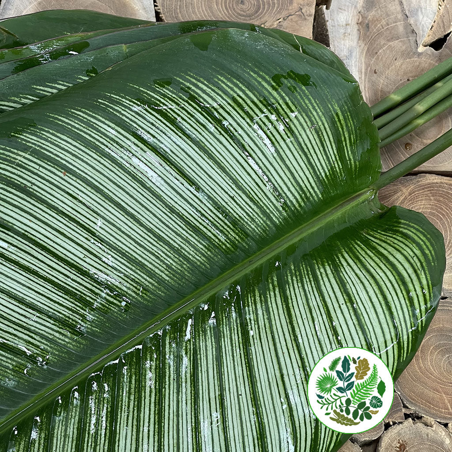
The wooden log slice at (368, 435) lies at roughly 15.9 inches from the camera.
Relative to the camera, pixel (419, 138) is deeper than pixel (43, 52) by 4.2 inches.
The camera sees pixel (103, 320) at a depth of 11.4 inches.
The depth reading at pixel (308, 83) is 12.6 inches.
